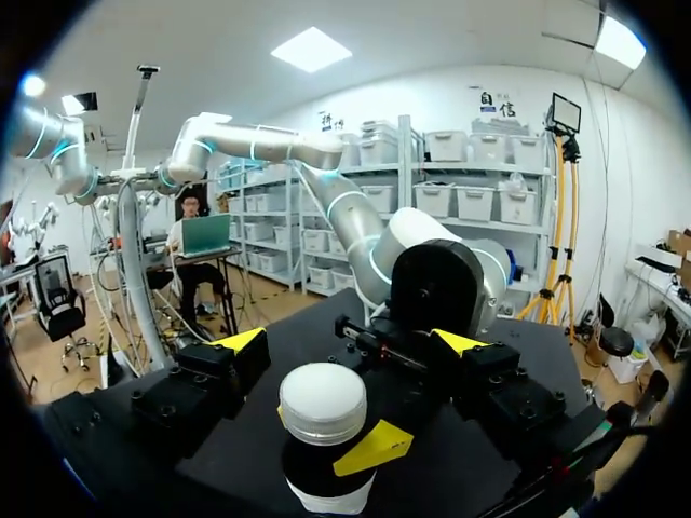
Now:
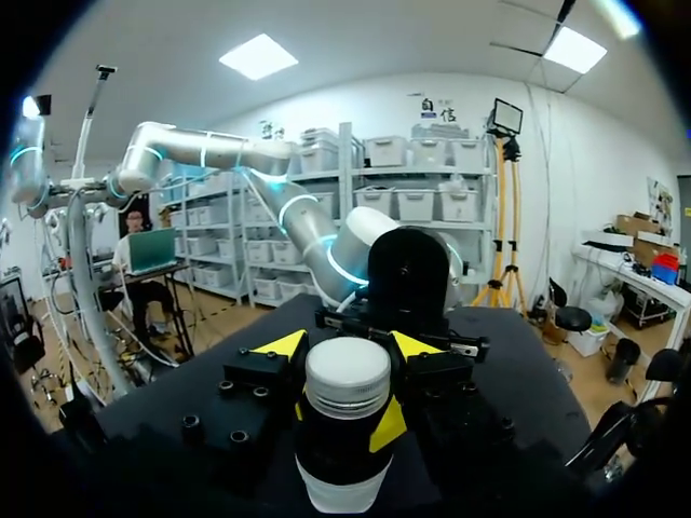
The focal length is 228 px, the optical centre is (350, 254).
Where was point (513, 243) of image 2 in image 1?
[569, 251]
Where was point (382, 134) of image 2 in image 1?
[442, 128]
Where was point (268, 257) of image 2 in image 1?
[324, 246]
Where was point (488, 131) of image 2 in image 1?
[547, 128]
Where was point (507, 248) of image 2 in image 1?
[563, 256]
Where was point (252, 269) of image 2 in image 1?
[307, 257]
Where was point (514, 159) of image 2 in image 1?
[574, 160]
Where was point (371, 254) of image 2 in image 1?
[395, 269]
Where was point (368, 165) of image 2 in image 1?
[428, 159]
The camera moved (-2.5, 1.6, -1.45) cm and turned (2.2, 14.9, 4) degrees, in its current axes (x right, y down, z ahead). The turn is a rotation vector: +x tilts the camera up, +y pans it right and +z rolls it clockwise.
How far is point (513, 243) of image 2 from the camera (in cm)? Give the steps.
Same point in image 1: (569, 251)
Lens distortion: too large to triangulate
Depth by eye ~ 147.1 cm
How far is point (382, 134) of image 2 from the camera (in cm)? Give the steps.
Same point in image 1: (442, 128)
Lens distortion: too large to triangulate
Depth by eye ~ 205.1 cm
